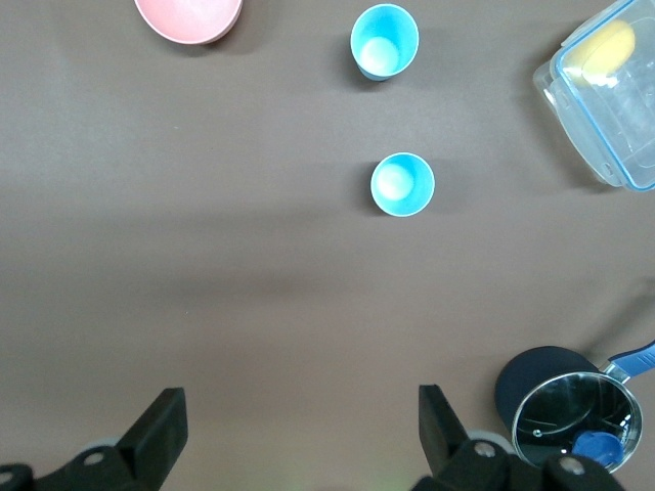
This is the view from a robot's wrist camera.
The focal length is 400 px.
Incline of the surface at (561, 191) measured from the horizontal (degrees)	0
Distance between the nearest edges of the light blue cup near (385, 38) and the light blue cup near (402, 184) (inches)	3.5
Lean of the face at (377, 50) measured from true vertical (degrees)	88
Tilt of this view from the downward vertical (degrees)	11
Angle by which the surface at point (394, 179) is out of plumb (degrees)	73
